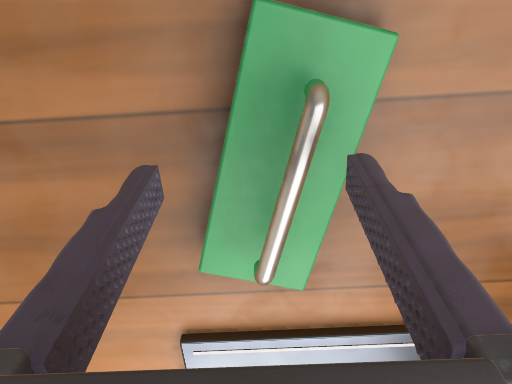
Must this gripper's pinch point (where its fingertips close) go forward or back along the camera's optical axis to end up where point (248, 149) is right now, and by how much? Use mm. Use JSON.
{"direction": "forward", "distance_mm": 35}

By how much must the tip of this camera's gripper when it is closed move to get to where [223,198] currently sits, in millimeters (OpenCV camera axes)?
(-17, 10, 48)

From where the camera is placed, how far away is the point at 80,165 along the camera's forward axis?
24.0cm

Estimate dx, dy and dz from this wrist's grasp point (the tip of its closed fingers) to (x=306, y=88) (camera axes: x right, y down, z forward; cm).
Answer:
(2.3, -3.8, -0.5)

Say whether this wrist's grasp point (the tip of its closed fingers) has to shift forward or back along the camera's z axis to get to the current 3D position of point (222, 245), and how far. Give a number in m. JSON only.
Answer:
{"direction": "forward", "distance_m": 0.063}

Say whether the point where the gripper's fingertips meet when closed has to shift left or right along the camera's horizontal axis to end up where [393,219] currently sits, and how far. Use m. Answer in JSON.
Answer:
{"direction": "right", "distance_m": 0.043}

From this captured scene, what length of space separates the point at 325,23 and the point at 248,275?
0.151 metres

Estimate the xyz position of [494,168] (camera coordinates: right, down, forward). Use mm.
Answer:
(150, -15, 240)

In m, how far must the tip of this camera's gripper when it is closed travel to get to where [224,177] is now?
0.045

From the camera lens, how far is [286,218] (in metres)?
0.179

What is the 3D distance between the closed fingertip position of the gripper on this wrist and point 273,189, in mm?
47

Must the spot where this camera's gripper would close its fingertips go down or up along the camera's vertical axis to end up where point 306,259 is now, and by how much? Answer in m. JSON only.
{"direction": "down", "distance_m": 0.048}

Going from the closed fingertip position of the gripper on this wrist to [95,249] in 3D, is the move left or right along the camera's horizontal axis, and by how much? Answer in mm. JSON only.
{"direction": "left", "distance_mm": 45}

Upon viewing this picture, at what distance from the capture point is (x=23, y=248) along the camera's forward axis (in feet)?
0.885

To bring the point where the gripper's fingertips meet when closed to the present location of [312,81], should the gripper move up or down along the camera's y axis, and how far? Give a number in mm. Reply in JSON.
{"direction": "up", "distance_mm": 41}

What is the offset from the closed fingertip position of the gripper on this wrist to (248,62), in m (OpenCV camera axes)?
(-0.002, -0.055, 0.014)

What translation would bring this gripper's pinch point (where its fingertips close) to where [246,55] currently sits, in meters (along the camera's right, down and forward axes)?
(-0.003, -0.058, 0.013)

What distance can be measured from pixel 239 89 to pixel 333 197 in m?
0.080

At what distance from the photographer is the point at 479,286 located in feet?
0.288

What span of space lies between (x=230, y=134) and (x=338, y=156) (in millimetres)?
59
